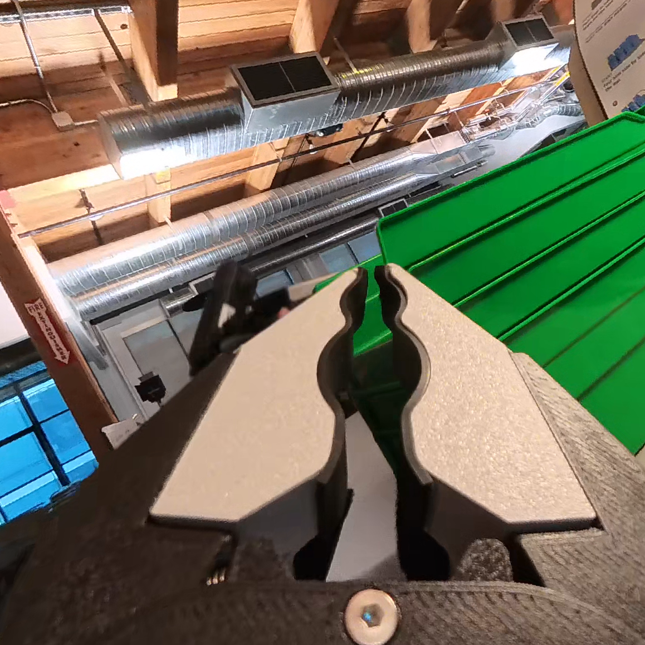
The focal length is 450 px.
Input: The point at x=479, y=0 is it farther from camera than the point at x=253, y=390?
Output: Yes
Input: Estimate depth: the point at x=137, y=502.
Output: That's 7.0 centimetres.
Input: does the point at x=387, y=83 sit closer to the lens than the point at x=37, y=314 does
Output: No
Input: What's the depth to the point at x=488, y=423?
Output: Around 7.8 centimetres.
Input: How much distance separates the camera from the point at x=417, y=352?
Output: 9.6 centimetres.
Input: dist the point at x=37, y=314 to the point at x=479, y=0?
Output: Looks like 479.3 centimetres.
